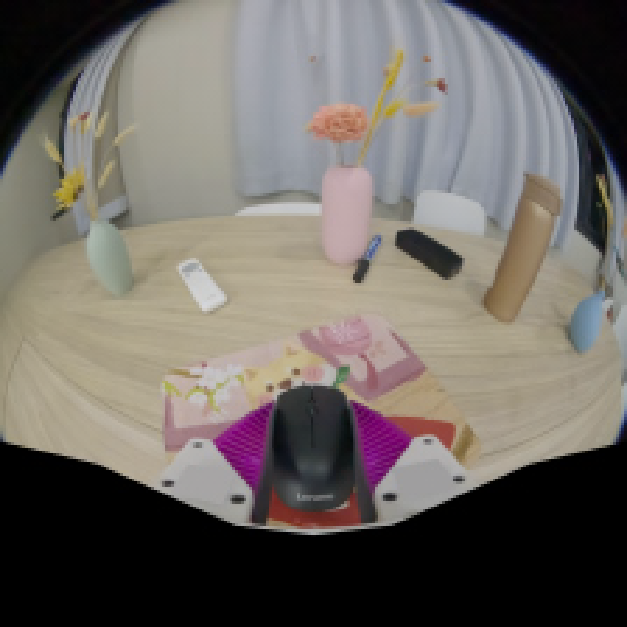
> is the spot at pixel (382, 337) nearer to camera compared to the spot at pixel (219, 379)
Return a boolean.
False
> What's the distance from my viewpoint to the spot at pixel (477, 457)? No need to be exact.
About 151 mm.
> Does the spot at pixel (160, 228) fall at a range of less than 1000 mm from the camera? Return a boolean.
True
